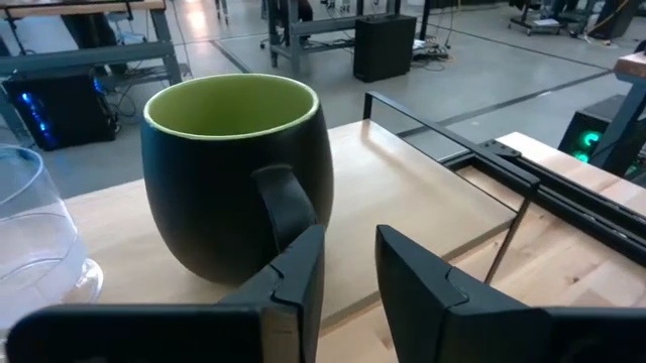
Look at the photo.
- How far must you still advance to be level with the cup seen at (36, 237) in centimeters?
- Roughly 4.1 centimetres.
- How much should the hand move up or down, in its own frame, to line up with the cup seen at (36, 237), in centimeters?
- Down 2.2 centimetres.
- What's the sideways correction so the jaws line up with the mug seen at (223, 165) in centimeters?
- Left 5.4 centimetres.
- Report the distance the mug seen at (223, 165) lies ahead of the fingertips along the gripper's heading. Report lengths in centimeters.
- Roughly 3.8 centimetres.
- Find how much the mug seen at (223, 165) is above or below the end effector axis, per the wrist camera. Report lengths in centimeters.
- Up 1.5 centimetres.
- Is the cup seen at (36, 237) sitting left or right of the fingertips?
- Left.
